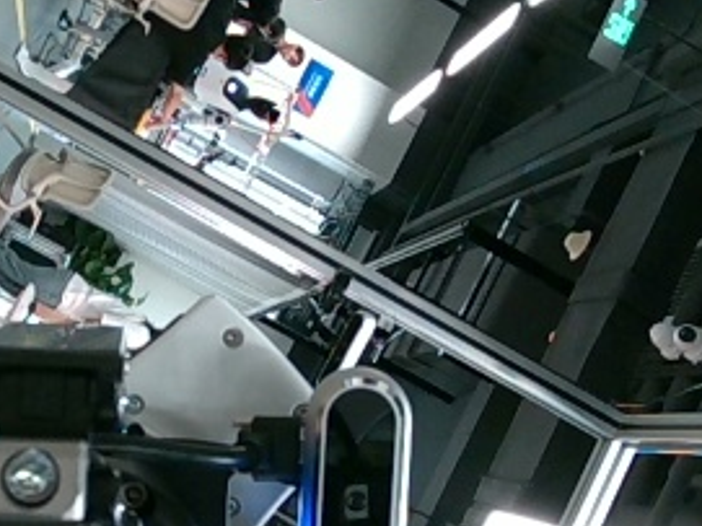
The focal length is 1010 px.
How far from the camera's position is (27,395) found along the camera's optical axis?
11.1 cm

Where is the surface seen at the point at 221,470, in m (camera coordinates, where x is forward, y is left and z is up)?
(0.223, 0.029, -0.047)

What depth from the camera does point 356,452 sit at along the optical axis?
0.21 m

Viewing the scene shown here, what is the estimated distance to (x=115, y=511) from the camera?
0.382ft

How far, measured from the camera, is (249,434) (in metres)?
0.23

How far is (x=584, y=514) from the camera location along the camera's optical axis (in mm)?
1355

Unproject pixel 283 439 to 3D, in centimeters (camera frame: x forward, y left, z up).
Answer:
(22.1, 1.5, -3.9)

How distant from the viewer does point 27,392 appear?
4.38 inches

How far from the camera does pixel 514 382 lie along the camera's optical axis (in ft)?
4.50

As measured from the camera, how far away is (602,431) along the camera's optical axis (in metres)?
1.36

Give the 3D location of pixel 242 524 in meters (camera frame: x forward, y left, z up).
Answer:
(0.223, 0.025, -0.059)

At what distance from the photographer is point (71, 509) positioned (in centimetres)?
10.3
